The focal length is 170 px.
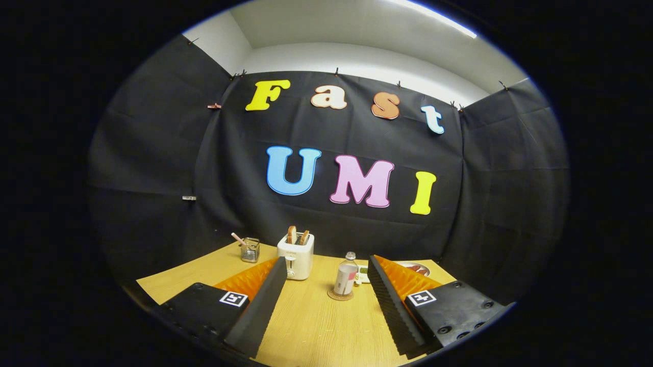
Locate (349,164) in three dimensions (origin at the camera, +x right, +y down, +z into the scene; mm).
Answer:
(103, -167, 943)

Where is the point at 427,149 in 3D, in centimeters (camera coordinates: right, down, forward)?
(67.5, -33.2, 100.3)

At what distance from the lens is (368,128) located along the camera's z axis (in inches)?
38.25

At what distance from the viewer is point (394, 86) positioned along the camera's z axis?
1.016 meters

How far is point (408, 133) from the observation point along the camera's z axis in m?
0.996

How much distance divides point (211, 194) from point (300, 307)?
0.896 m

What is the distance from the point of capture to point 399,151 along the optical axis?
0.981 meters

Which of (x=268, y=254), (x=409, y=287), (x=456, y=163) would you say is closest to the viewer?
(x=409, y=287)

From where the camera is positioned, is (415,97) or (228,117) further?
(415,97)

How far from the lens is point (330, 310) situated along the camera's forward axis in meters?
0.377

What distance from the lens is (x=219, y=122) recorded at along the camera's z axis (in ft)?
2.904

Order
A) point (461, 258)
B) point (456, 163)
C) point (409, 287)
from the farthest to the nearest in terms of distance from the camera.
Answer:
point (456, 163)
point (461, 258)
point (409, 287)

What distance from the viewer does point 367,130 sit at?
0.970m

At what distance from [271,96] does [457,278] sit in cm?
206.1

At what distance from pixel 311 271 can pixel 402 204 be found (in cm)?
69.0

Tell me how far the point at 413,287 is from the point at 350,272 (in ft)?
1.407

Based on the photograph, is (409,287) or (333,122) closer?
(409,287)

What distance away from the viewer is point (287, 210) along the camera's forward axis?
2.979 feet

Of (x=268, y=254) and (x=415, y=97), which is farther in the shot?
(x=415, y=97)

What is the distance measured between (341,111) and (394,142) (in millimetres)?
409

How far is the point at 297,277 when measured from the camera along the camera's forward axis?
52.5 cm

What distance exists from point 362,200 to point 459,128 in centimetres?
118.3

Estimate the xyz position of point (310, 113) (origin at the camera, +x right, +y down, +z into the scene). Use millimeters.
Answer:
(-130, -557, 946)
